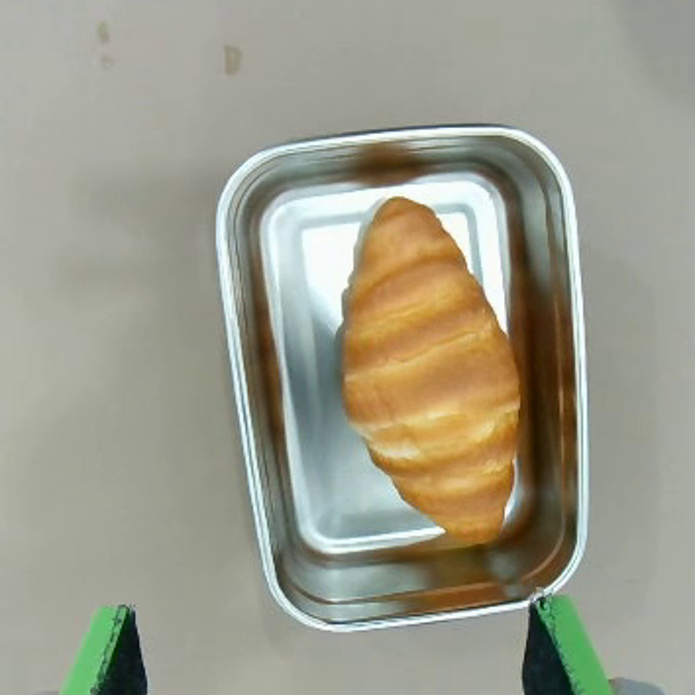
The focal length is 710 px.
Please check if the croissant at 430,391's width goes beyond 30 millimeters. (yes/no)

yes

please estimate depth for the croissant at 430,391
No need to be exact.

approx. 258 millimeters

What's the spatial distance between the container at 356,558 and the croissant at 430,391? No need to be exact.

approx. 101 millimeters

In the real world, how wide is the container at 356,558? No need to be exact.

approx. 127 millimeters

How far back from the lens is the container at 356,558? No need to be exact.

approx. 323 millimeters

